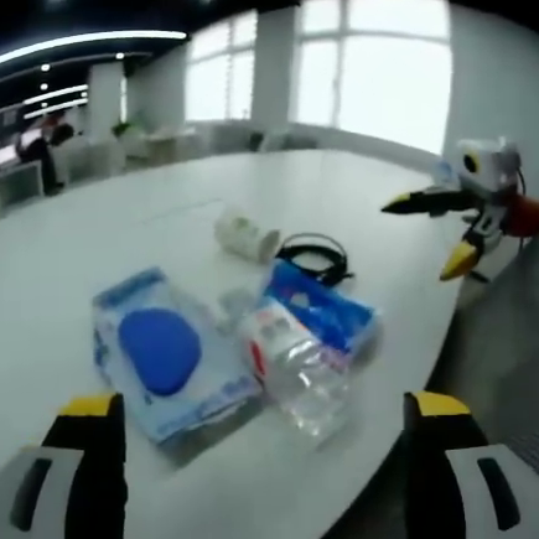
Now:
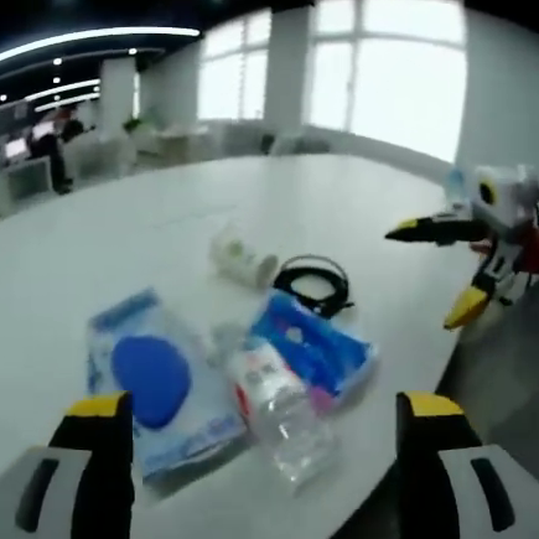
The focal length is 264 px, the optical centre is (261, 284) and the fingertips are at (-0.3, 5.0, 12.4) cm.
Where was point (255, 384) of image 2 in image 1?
[271, 338]
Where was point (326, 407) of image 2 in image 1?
[339, 361]
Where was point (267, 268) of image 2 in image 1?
[269, 242]
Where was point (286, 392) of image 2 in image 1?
[302, 343]
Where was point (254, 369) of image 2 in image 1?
[268, 324]
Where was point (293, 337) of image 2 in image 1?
[299, 303]
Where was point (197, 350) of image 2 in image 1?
[206, 319]
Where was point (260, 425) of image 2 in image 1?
[277, 382]
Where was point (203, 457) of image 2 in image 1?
[220, 418]
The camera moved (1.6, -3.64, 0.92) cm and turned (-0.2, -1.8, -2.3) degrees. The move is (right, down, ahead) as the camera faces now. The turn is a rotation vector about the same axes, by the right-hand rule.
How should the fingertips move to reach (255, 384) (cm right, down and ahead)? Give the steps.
Match in image 1: (271, 338)
Lens distortion: too large to triangulate
Depth ~ 19.3 cm
Right of the camera ~ -0.5 cm
Down from the camera ~ 7.7 cm
Offset = (right, down, depth) - fingertips = (-0.5, 7.7, 19.3) - (-0.3, 5.0, 12.4) = (-0.2, 2.7, 6.9) cm
If I closed now, would that point be between the fingertips? no
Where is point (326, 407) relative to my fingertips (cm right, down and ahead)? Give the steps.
Match in image 1: (339, 361)
Lens distortion: too large to triangulate
Depth ~ 21.9 cm
Right of the camera ~ 6.0 cm
Down from the camera ~ 11.3 cm
Offset = (right, down, depth) - fingertips = (6.0, 11.3, 21.9) - (-0.3, 5.0, 12.4) = (6.3, 6.3, 9.5) cm
If I closed now, would that point be between the fingertips? no
